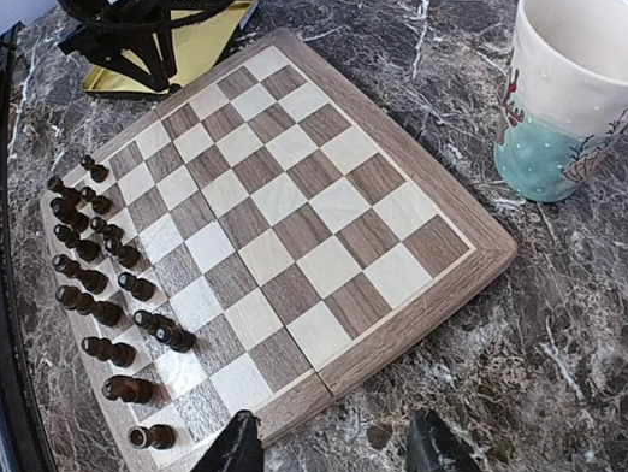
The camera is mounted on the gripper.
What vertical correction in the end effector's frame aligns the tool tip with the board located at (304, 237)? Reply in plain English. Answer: It's 1.4 inches down in the gripper's frame.
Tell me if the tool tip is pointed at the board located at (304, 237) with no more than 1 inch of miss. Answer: no
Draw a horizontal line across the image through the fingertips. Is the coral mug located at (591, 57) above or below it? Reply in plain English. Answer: In the image, the coral mug located at (591, 57) is above the fingertips.
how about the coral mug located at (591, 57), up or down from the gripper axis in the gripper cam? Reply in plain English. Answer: That's a move up.
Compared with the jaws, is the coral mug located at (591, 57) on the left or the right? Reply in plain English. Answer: The coral mug located at (591, 57)? right.
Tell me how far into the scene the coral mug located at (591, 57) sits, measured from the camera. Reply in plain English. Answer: Maybe 8.6 inches.
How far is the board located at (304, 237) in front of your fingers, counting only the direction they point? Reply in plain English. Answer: About 6.7 inches.
